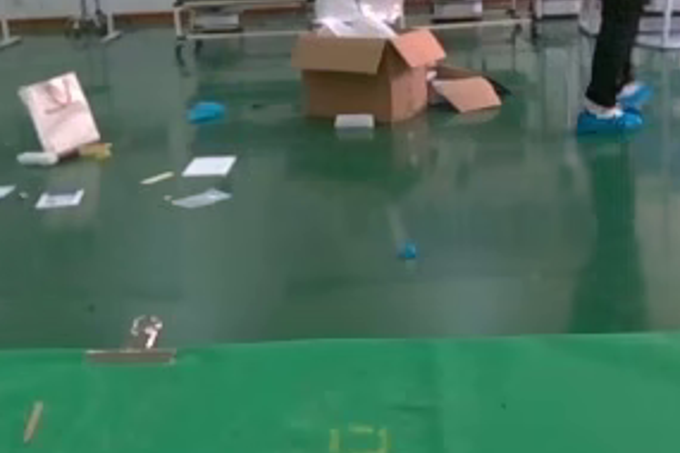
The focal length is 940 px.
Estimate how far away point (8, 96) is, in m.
5.35
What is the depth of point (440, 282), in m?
2.92
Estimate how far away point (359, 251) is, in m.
3.17
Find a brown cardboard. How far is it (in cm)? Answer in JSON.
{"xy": [354, 75], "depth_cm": 439.0}
